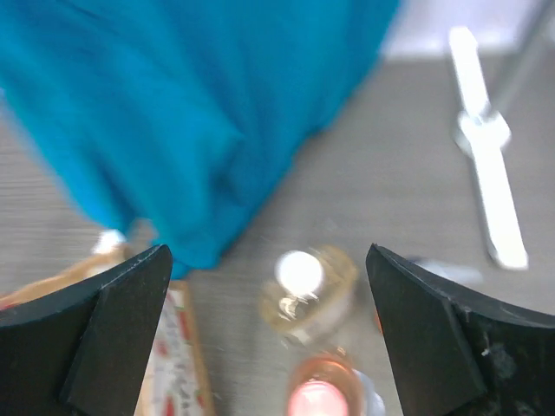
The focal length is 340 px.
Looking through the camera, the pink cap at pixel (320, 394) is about 18.9 centimetres away.
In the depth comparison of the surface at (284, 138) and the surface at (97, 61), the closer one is the surface at (97, 61).
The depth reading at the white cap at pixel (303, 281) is 24.3 centimetres.
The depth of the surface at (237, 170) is 33.9 centimetres.
